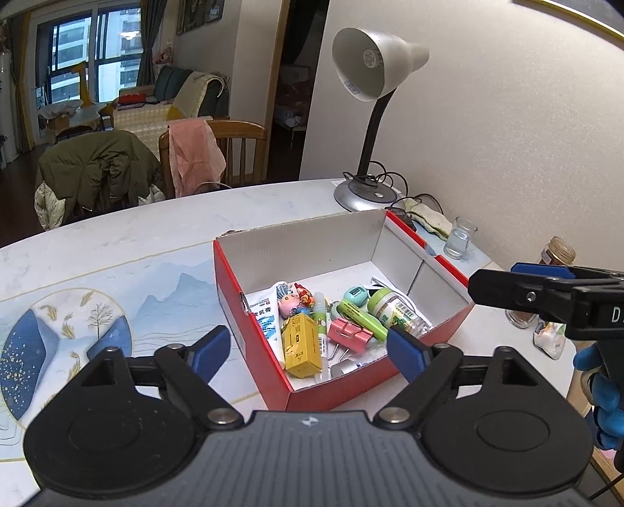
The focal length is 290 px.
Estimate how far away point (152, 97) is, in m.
3.009
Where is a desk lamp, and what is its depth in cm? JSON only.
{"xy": [366, 194], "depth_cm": 68.3}
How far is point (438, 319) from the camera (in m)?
0.413
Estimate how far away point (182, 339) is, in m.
0.347
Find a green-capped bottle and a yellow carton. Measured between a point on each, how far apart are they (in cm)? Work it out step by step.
Green-capped bottle: at (393, 307), depth: about 38.8 cm
Yellow carton: at (300, 347), depth: about 32.5 cm
Offset across the image: about 13.0 cm
Depth offset = 38.8 - 32.5 = 6.3 cm
Total distance = sqrt(offset across the image^2 + depth offset^2) = sqrt(13.0^2 + 6.3^2) = 14.4 cm
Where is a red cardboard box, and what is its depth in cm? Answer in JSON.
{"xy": [249, 331], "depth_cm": 27.8}
